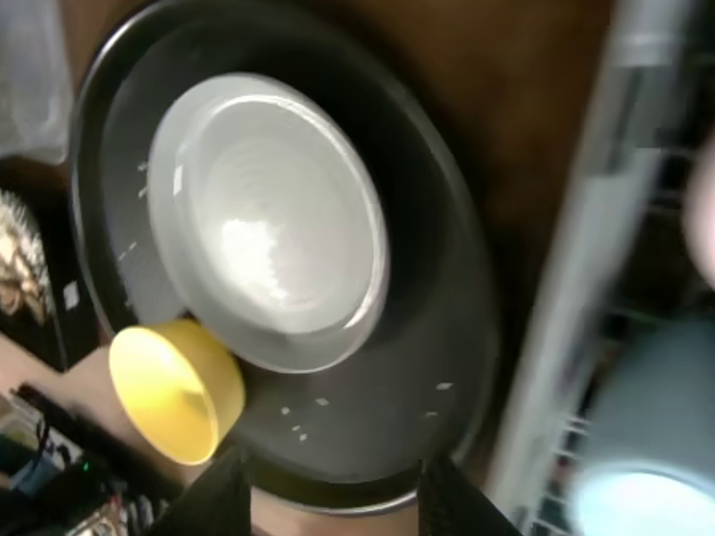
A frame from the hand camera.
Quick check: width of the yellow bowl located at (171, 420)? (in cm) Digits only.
11.3

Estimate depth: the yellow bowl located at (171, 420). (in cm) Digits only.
44.4

